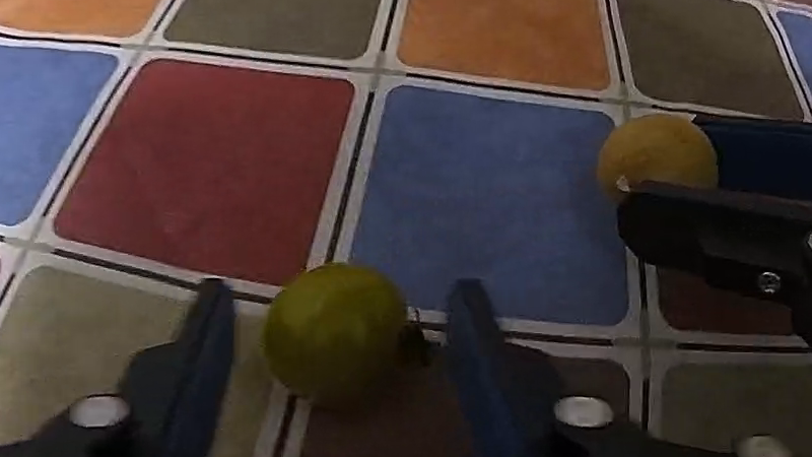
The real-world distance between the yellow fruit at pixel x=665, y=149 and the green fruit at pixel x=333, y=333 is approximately 80 mm.
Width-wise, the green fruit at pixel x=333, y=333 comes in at 28 mm.
